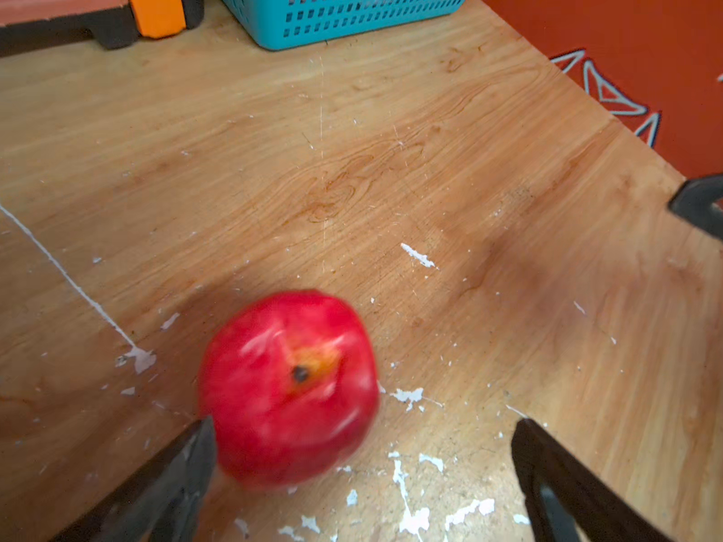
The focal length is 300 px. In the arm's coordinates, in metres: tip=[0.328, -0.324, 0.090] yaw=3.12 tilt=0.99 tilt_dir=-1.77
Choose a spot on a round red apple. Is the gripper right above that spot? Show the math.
Round red apple: pixel (288, 373)
Going straight down, the gripper lands at: (344, 434)
Gap right in the picture ≈ -0.024 m
Gap up in the picture ≈ 0.020 m
Picture right, in the arm's axes = (cos(yaw), sin(yaw)) = (cos(3.12), sin(3.12)) = (-1.000, 0.022)
Picture up, in the arm's axes = (-sin(yaw), cos(yaw)) = (-0.022, -1.000)
Move = gap right × picture right + gap up × picture up = -0.024 × (-1.000, 0.022) + 0.020 × (-0.022, -1.000) = (0.024, -0.021) m
New position = tip + move = (0.328, -0.324) + (0.024, -0.021) = (0.352, -0.345) m
Distance to move = √(0.024² + (-0.021)²) = 0.032 m
Lined up (within 0.02 m)? 0.032 ≥ 0.02, so no
